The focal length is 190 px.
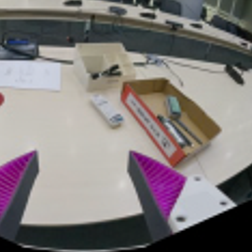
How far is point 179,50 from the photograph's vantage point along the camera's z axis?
133.20 inches

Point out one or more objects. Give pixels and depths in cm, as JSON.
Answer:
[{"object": "table", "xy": [59, 134], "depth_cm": 50.9}]

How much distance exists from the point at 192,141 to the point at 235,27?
15.403 ft

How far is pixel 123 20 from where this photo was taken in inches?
71.67

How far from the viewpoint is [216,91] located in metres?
0.99

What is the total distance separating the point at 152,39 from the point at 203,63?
217.0 cm

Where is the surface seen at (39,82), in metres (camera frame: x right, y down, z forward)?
(-0.320, -0.154, 0.637)

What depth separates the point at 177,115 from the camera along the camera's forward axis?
2.266 ft

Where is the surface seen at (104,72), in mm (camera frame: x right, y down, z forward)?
(-75, -192, 652)

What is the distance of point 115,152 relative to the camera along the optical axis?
52.8cm

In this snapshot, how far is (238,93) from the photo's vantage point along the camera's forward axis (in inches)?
42.34

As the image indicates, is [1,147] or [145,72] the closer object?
[1,147]

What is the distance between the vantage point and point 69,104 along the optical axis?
1.998ft

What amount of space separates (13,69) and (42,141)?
1.282ft

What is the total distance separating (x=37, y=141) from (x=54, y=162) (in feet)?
0.27

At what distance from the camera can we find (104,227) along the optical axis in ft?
3.84

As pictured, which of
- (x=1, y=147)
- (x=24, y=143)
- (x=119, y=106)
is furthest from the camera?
(x=119, y=106)
